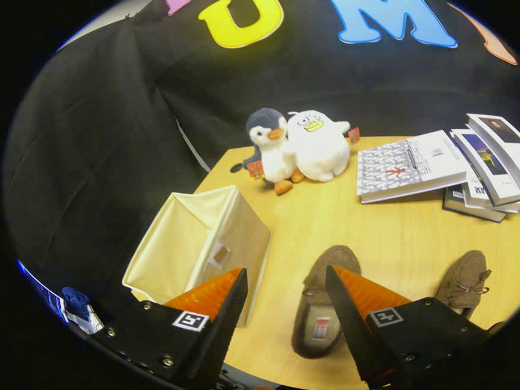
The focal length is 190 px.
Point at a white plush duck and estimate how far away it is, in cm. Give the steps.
Position in the image: (319, 146)
Edge pixels: (286, 142), (350, 150)
Size in pixels = √((350 − 286)² + (150 − 142)²) = 64 px
Actual size ≈ 15.9 cm
Distance = focal length × actual size / size in pixels = 190 × 15.9 / 64 = 47.2 cm
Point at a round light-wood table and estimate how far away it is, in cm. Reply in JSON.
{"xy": [375, 232], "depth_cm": 34.8}
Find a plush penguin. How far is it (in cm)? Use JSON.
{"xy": [271, 149], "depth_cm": 45.9}
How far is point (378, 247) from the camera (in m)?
0.323
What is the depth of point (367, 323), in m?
0.063
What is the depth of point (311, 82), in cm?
50.4
